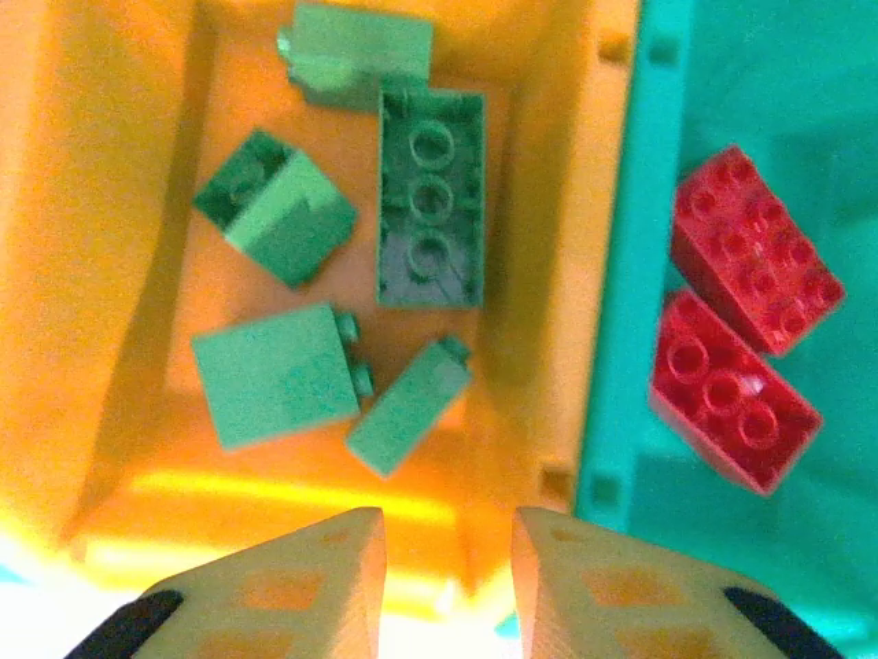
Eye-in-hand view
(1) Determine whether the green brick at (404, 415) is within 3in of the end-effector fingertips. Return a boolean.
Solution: true
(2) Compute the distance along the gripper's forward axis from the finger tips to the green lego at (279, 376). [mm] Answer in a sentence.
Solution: Along the tool axis, the green lego at (279, 376) sits beyond the tool tip by 55mm.
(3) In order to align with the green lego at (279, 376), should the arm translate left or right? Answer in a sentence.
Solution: From the hand's current position, the green lego at (279, 376) is to the left.
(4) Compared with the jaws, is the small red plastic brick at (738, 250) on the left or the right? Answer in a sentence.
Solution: Relative to my fingers, the small red plastic brick at (738, 250) is on my right.
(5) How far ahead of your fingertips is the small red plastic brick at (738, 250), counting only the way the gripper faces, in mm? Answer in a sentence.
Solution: Measured along the approach axis, the fingertips are short of the small red plastic brick at (738, 250) by 92mm.
